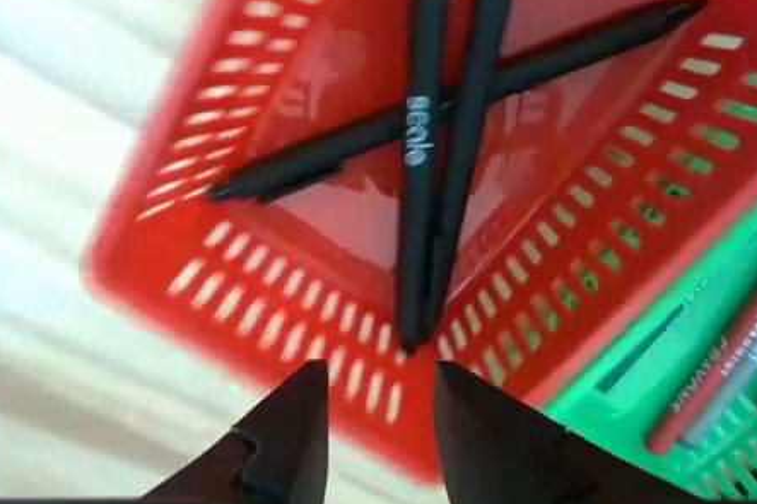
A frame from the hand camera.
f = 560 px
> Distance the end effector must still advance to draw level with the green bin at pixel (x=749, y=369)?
Approx. 6.9 centimeters
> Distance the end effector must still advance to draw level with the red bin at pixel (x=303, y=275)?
Approx. 7.5 centimeters
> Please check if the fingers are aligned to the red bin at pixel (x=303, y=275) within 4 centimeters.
Yes
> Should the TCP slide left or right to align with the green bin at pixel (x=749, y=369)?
Right
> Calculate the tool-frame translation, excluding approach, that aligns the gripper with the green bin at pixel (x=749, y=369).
13.1 centimeters to the right, then 3.6 centimeters down
